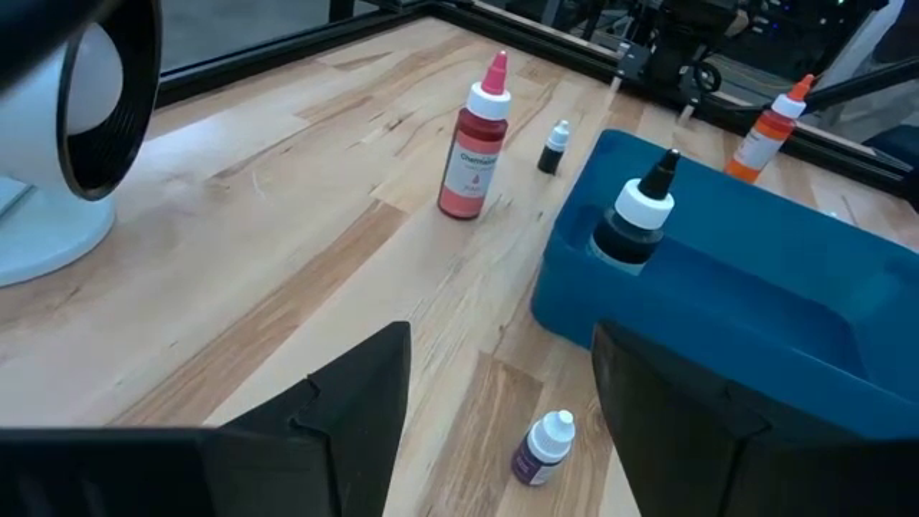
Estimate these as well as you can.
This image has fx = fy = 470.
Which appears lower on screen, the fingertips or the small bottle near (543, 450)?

the small bottle near (543, 450)

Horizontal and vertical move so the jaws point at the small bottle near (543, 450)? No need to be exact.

1 in right and 3 in down

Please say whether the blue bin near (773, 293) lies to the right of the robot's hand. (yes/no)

yes

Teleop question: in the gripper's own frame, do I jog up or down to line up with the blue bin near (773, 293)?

down

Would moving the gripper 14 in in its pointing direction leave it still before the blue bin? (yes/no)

no

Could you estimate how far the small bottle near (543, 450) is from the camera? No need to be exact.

~8 in

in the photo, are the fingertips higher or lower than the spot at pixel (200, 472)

higher

